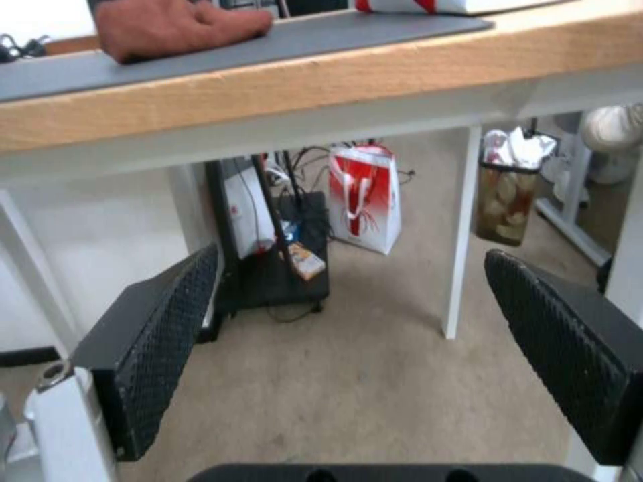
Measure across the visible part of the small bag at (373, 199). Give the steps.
Real size ≈ 30.3 cm
Edges: (329, 201), (399, 199)
Apparent size = √((399 − 329)² + (201 − 199)²) = 70 px
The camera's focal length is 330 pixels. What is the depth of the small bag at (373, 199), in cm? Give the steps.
Distance = focal length × real size / apparent size = 330 × 30.3 / 70 = 142.8 cm
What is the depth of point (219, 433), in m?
0.89
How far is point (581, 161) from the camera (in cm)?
125.1
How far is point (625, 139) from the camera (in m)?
0.87
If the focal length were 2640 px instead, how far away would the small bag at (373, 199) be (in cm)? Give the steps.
Distance = focal length × real size / apparent size = 2640 × 30.3 / 70 = 1142.7 cm
